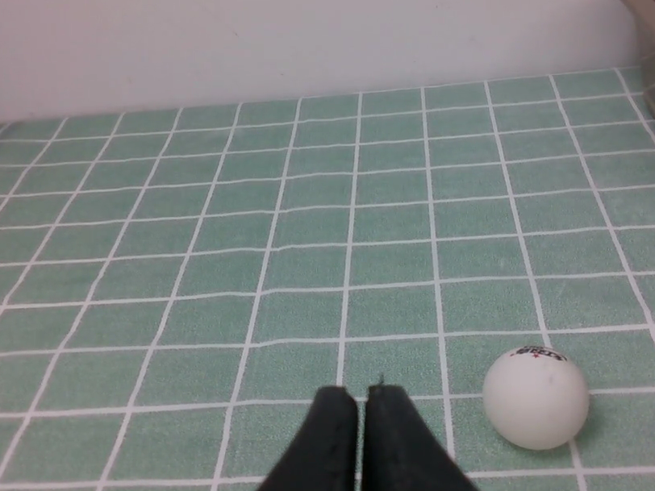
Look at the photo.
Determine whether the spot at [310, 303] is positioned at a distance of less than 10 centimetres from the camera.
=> no
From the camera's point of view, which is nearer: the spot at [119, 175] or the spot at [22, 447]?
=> the spot at [22, 447]
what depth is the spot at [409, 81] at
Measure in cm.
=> 54.9 centimetres
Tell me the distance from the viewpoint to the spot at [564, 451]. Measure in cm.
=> 27.8 centimetres
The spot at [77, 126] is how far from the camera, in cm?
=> 53.8 centimetres
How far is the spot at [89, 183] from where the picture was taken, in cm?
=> 47.1 centimetres
